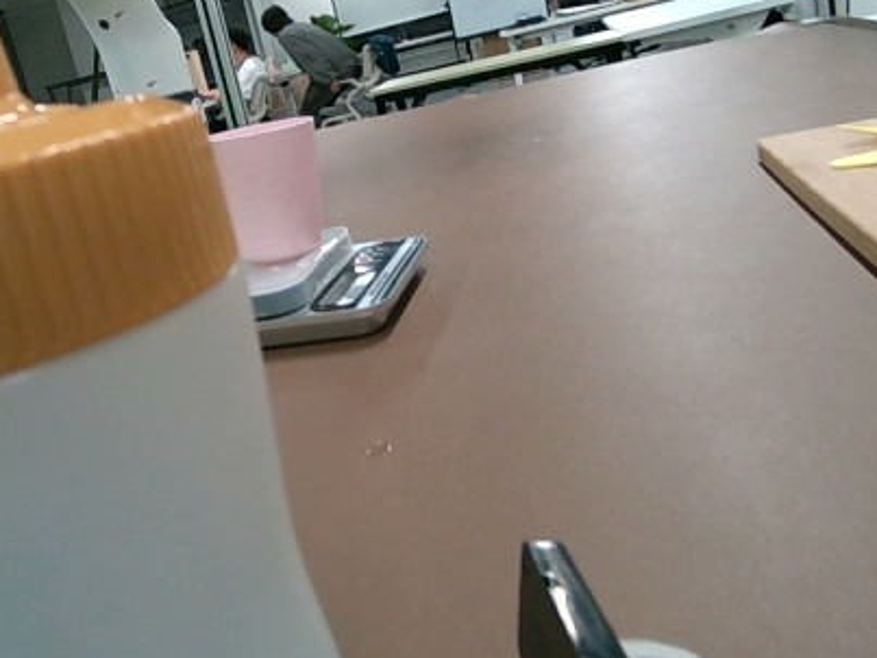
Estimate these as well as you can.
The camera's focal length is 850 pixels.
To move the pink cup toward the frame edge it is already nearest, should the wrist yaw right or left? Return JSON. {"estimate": "right"}
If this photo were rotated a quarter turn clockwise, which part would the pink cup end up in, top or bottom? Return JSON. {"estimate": "top"}
